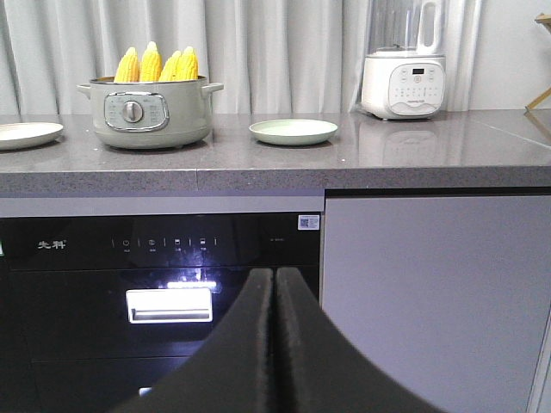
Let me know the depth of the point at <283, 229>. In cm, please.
Approx. 82.2cm.

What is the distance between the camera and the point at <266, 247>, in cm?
Approx. 83.7cm.

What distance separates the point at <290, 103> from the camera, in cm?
Approx. 135.8cm.

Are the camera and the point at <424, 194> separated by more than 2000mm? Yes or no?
No.

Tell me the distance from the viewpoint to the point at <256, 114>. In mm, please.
Approx. 1361mm.

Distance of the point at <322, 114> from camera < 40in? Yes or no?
No.

